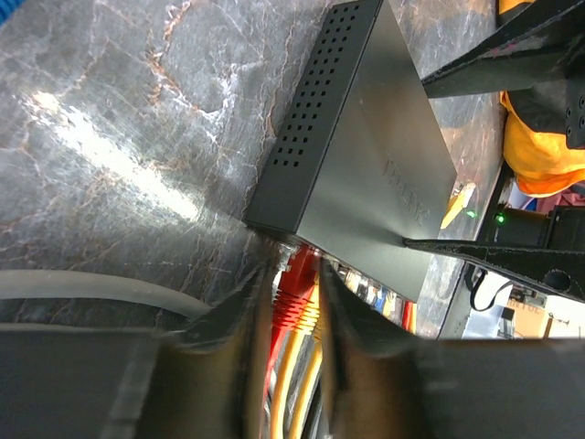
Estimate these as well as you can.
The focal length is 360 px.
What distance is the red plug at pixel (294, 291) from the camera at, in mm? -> approx. 144 millimeters
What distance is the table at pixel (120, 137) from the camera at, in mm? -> approx. 96 millimeters
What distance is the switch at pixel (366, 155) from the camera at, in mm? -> approx. 148 millimeters
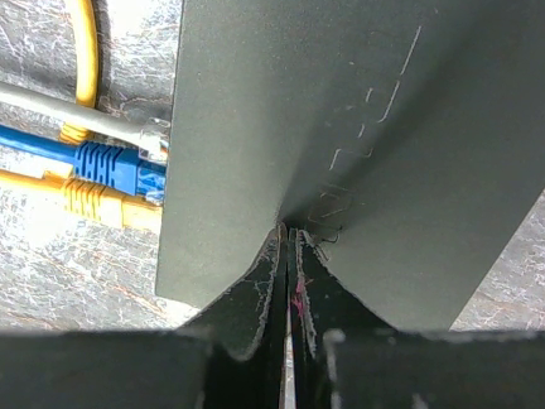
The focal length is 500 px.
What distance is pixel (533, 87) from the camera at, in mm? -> approx. 109 millimeters
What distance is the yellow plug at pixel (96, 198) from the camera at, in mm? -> approx. 170 millimeters
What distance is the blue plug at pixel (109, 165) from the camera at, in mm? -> approx. 162 millimeters
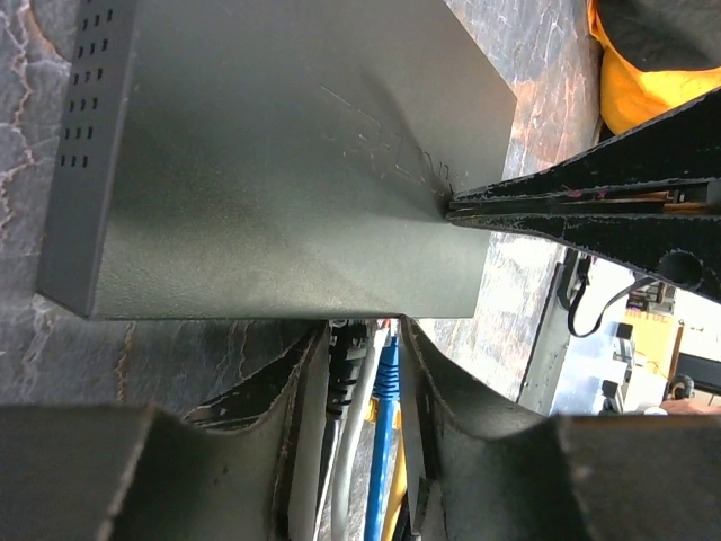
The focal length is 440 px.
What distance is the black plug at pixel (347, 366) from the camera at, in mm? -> approx. 143 millimeters
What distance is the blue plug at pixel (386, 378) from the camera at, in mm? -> approx. 165 millimeters
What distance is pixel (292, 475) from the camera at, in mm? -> approx. 74 millimeters
